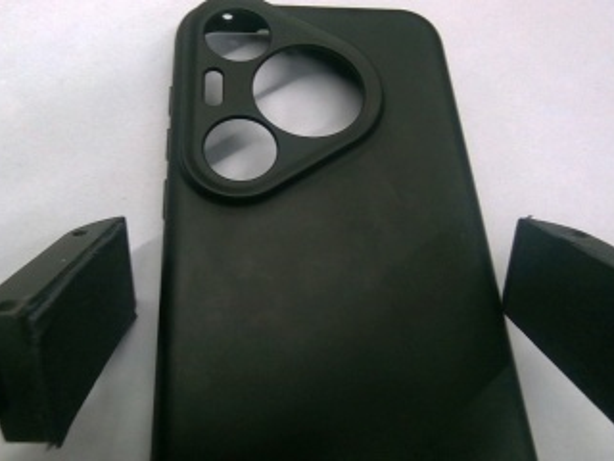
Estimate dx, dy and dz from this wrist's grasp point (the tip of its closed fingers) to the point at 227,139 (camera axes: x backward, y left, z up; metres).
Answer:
(-0.002, 0.023, 0.027)

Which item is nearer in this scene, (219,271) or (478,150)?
(219,271)

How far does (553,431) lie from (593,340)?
4.0 cm

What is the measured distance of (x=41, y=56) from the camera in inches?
4.57

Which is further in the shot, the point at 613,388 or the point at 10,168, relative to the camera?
the point at 10,168

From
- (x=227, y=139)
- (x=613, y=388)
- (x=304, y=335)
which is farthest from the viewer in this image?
(x=227, y=139)

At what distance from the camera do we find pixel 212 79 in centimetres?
11.3

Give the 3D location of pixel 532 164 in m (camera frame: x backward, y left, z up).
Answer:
(-0.126, -0.065, 0.019)

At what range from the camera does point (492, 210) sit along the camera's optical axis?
11.9 centimetres

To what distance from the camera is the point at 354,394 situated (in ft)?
0.292

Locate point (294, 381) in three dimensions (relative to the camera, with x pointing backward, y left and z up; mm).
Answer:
(-88, 3, -32)

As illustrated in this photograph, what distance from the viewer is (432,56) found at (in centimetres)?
12.3

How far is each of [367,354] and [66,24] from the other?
0.421 feet

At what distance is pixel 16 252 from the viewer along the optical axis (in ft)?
0.315

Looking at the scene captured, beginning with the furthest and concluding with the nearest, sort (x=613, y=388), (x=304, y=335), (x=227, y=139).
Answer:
(x=227, y=139)
(x=304, y=335)
(x=613, y=388)

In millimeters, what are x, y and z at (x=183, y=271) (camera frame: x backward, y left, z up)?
(-93, 28, -9)

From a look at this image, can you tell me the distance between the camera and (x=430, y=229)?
10.4 centimetres

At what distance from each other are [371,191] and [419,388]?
47mm

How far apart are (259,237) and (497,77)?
0.312 feet

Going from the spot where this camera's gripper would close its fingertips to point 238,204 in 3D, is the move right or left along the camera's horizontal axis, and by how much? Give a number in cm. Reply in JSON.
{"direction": "left", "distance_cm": 1.8}

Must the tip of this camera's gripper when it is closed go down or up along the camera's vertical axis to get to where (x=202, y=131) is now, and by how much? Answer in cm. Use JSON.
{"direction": "up", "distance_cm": 2.7}

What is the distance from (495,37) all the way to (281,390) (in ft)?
0.431

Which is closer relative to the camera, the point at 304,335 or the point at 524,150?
the point at 304,335

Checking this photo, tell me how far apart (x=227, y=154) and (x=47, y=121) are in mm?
51

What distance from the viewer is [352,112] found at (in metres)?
0.122

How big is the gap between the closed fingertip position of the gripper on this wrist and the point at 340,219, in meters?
0.013

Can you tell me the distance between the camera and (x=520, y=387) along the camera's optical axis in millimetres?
102
